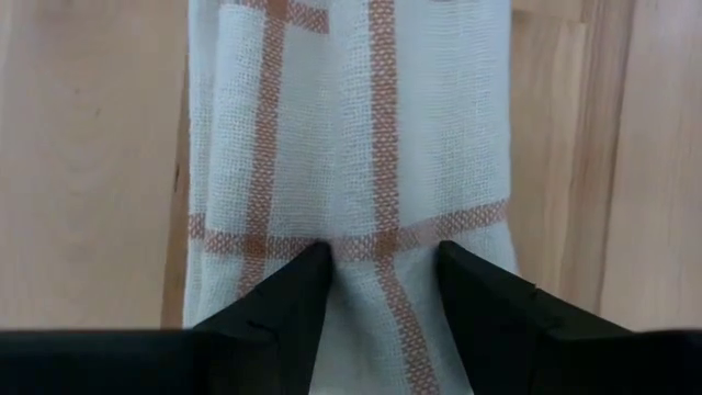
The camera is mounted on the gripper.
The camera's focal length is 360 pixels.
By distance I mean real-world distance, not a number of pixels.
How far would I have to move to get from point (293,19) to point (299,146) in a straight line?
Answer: About 4 centimeters.
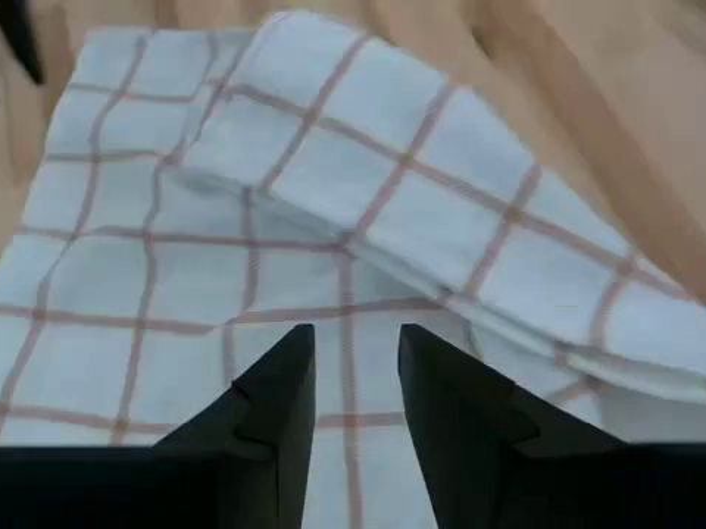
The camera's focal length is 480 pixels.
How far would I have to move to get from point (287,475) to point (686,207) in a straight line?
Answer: About 27 centimeters.
